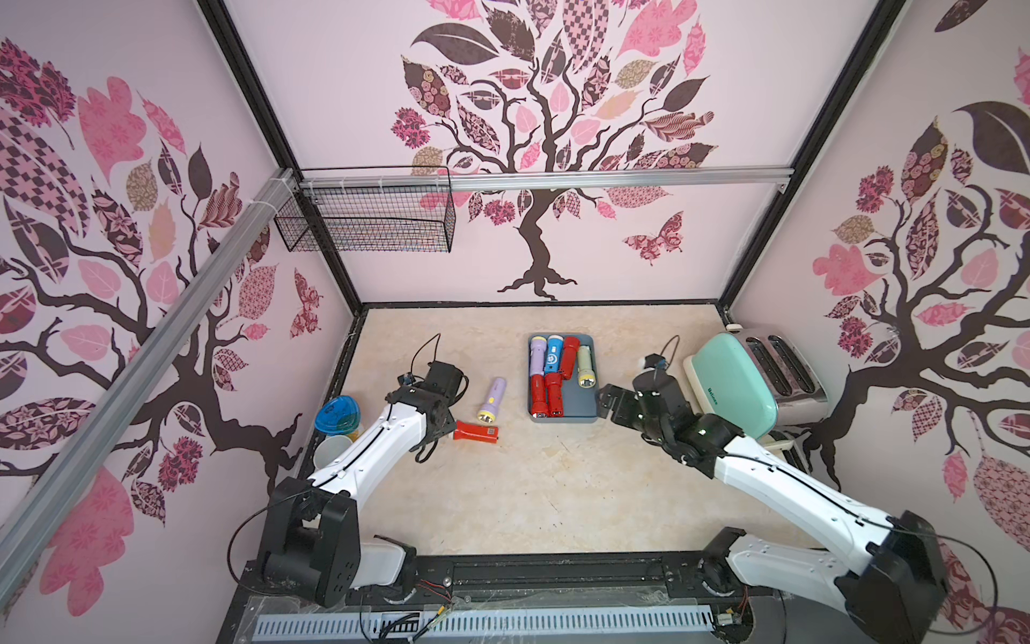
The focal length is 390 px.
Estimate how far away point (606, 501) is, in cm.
85.7
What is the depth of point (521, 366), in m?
1.090
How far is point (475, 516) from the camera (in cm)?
83.6
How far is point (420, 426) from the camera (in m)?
0.584
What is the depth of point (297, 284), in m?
0.964
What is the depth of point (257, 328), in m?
0.823
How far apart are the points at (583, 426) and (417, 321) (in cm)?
59.9
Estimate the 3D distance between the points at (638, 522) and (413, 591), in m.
0.467
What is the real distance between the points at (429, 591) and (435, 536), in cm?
10.0
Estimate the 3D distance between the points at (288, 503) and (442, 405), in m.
0.262
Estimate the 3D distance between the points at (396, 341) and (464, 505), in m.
0.530
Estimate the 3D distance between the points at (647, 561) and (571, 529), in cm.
16.2
